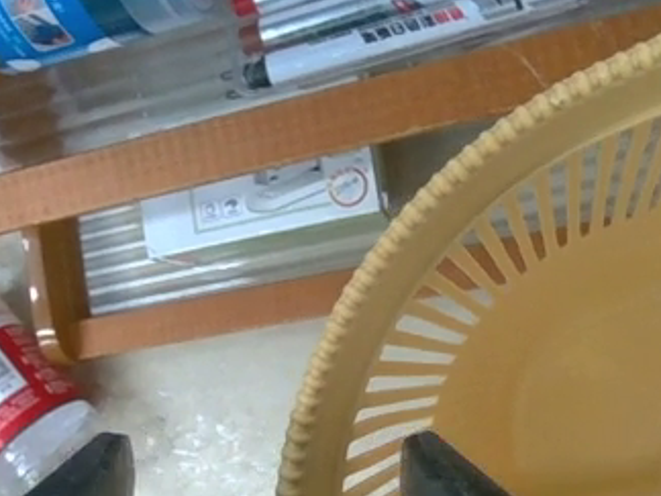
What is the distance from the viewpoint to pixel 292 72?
0.278 metres

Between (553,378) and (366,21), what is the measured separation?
19.9 cm

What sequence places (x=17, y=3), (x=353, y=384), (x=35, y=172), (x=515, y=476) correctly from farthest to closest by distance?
1. (x=515, y=476)
2. (x=35, y=172)
3. (x=17, y=3)
4. (x=353, y=384)

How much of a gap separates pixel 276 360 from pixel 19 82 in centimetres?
19.0

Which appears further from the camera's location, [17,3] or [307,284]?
[307,284]

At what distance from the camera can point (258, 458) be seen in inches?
17.38

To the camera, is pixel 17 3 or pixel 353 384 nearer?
pixel 353 384

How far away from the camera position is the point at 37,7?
26.0 cm

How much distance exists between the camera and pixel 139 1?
0.262 m

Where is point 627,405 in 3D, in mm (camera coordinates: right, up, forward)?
(133, -71, 399)

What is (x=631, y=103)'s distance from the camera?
139mm

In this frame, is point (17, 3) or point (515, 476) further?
point (515, 476)

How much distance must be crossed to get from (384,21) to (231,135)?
0.059 metres

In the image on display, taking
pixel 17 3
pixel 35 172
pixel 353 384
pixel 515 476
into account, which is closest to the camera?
pixel 353 384

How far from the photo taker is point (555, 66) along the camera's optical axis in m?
0.270

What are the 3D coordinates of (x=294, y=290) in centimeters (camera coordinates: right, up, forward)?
(-1.8, -2.1, 42.0)

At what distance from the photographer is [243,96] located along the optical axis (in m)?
0.290

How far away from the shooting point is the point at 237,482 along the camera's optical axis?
1.452ft

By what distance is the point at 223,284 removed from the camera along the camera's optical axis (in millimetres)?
440

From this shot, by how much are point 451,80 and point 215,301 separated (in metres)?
0.196

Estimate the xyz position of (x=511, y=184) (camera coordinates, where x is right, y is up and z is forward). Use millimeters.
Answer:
(29, 10, 146)

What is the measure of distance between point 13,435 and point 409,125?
0.828ft

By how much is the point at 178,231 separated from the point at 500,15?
0.630 ft
